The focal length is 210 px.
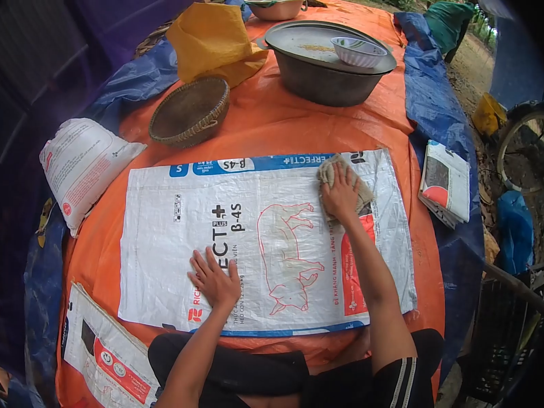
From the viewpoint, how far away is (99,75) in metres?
0.585

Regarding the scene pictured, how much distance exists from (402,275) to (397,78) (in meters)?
0.957

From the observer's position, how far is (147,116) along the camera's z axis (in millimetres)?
740

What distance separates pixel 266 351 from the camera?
427 millimetres

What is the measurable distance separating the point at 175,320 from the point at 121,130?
805 millimetres

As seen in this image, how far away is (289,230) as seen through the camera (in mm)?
546

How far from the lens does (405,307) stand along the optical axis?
1.404 feet

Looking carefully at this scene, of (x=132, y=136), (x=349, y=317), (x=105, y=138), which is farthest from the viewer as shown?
(x=132, y=136)

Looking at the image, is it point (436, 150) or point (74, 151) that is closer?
point (74, 151)

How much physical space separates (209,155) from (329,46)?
0.672 metres

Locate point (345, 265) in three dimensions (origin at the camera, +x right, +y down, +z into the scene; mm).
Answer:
(198, 162, 512)

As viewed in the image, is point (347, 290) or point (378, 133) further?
point (378, 133)

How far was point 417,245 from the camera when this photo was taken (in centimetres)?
51.8

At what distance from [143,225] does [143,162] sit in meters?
0.245

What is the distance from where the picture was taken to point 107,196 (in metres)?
0.592

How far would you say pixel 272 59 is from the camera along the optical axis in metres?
0.844

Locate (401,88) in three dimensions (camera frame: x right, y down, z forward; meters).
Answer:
(0.667, -0.568, 0.778)

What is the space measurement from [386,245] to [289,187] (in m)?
0.329

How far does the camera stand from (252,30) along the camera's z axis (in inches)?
40.89

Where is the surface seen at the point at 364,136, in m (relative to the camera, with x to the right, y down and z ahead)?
(0.305, -0.217, 0.606)

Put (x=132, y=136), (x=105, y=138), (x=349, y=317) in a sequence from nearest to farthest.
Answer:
(x=349, y=317), (x=105, y=138), (x=132, y=136)

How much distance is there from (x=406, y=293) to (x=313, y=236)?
32.2 centimetres

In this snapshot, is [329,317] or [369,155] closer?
[329,317]
